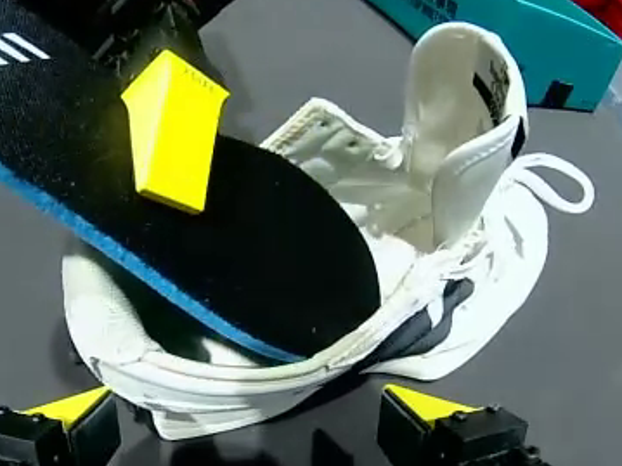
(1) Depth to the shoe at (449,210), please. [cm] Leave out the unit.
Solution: 12.6
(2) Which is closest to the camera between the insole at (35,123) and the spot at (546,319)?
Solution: insole at (35,123)
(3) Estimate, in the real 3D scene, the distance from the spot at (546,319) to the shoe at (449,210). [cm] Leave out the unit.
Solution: 18.4
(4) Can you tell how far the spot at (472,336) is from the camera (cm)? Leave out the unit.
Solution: 18.8
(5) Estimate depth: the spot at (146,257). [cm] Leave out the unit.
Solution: 7.5
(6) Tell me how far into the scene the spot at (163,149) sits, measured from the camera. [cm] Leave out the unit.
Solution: 8.1
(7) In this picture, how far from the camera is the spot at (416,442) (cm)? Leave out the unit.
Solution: 8.9
